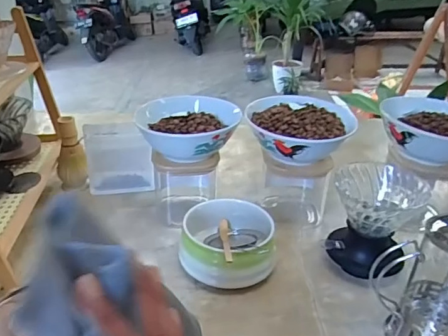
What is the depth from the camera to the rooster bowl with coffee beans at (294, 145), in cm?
68.0
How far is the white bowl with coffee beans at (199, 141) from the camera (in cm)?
67.6
